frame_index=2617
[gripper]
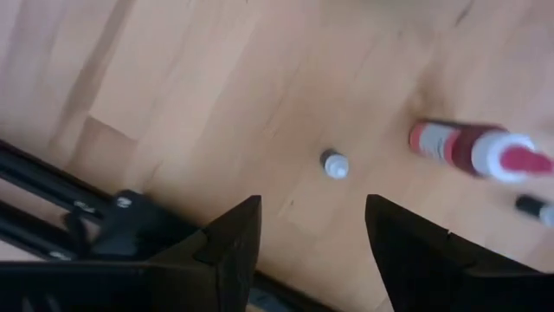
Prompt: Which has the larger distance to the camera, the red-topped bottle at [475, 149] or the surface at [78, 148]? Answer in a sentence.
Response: The farther one is the surface at [78, 148].

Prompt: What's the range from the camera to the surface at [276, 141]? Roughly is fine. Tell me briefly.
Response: Somewhere near 252 mm.

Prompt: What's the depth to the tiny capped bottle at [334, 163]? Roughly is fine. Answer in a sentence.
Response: I'd say 231 mm.

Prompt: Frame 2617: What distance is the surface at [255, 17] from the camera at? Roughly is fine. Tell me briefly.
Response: Around 232 mm.

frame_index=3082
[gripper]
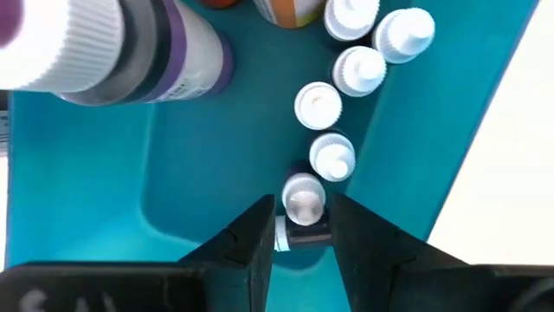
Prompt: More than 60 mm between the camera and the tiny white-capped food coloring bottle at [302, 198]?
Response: Yes.

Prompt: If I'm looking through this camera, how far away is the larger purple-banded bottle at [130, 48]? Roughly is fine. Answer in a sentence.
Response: I'd estimate 60 mm.

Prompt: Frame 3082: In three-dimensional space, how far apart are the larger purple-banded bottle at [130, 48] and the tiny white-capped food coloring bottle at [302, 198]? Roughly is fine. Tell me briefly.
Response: Around 76 mm.

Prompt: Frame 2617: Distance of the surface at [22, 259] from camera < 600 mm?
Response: Yes.

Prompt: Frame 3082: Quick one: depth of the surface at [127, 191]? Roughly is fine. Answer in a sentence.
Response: That's 148 mm.

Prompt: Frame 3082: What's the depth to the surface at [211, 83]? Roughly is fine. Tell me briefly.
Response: Looks like 115 mm.

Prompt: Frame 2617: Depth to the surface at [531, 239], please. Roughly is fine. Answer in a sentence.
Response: The camera is 278 mm from the surface at [531, 239].

